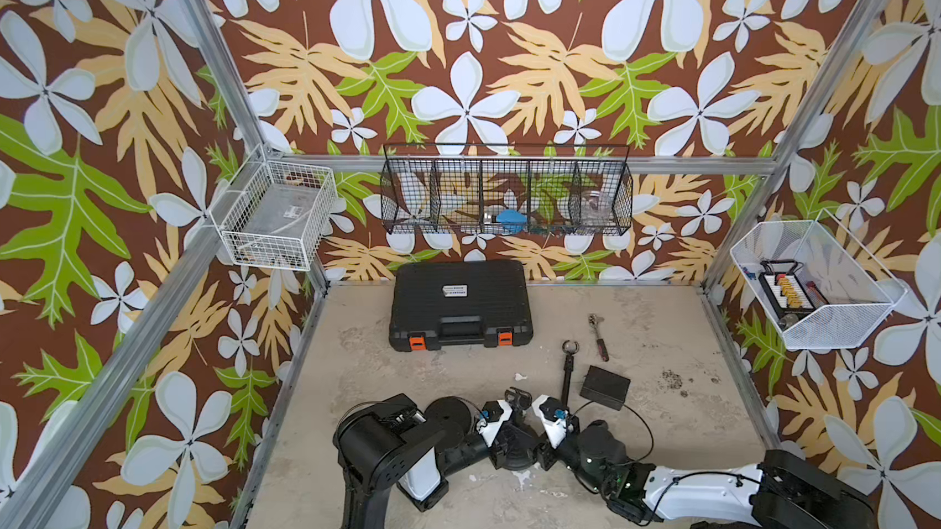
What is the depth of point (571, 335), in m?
1.107
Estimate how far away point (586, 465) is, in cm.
65.1
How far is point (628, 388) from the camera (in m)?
0.968
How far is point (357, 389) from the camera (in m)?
1.006
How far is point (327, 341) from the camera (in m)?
1.115
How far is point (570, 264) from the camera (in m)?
1.233
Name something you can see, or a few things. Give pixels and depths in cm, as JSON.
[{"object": "black phone holder plate", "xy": [607, 388], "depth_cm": 96.0}, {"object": "black plastic tool case", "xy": [434, 303], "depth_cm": 108.7}, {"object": "blue object in basket", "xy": [513, 221], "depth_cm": 96.5}, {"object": "red handled ratchet wrench", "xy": [593, 319], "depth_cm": 112.0}]
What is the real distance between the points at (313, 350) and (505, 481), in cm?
61.9
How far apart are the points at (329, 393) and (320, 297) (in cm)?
38.3
